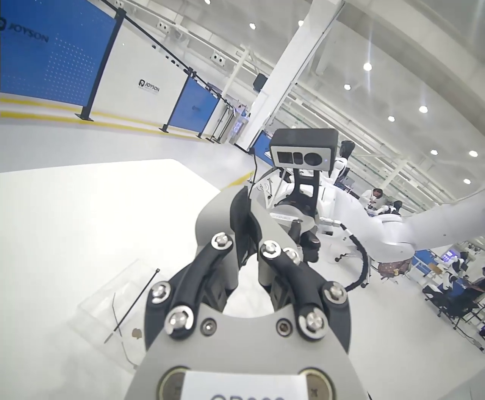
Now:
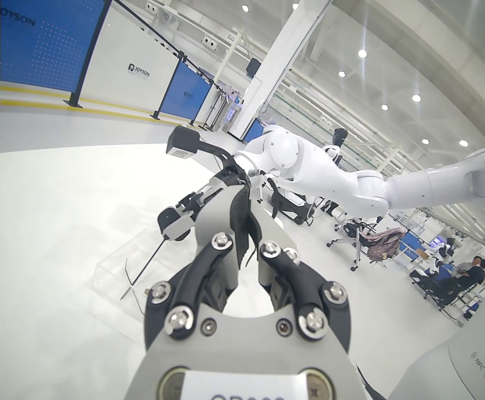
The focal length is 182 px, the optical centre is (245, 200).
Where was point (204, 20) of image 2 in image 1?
[213, 37]
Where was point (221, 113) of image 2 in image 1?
[228, 125]
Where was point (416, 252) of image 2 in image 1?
[428, 266]
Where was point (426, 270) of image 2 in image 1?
[440, 286]
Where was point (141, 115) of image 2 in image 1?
[150, 128]
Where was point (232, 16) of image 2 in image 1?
[240, 33]
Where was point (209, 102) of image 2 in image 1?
[217, 115]
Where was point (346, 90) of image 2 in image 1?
[352, 102]
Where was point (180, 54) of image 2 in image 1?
[189, 70]
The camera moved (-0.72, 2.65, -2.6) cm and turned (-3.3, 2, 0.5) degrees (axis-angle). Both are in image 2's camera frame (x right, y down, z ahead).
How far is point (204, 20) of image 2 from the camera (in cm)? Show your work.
Same point in image 1: (213, 37)
Lens distortion: too large to triangulate
Depth by eye ≈ 421.2 cm
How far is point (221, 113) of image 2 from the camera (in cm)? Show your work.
Same point in image 1: (228, 125)
Lens distortion: small
With the camera's turn undone = (228, 125) rotated by (3.3, -2, -0.5) degrees = (220, 112)
Disparity in x = 220 - 221 = -1 px, too small to triangulate
Depth by eye ≈ 474.7 cm
